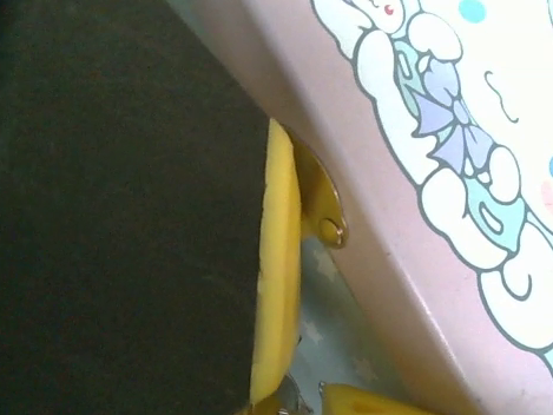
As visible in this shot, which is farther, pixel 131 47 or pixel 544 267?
pixel 544 267

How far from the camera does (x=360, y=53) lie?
0.236 feet

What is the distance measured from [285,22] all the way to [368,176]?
0.026 metres

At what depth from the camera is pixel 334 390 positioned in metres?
0.084

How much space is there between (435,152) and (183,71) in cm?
4.2

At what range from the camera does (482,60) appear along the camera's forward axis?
8.5 cm

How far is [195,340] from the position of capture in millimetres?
45

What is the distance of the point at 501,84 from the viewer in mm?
85

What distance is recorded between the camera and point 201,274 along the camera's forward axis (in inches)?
1.84

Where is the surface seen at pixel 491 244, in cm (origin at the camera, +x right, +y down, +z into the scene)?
(3.5, 0.6, 7.3)

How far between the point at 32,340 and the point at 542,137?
0.288 feet

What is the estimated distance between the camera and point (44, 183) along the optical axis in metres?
0.037

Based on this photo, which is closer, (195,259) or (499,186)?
(195,259)

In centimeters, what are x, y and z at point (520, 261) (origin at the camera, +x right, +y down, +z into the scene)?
(4.0, 0.9, 7.5)

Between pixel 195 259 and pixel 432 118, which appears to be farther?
pixel 432 118

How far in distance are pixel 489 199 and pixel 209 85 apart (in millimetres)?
50

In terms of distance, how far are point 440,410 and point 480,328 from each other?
1.6cm

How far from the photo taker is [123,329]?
0.039m

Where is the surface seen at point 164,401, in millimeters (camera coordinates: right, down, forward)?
(-10, 18, 41)

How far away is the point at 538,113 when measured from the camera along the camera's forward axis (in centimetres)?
8.6
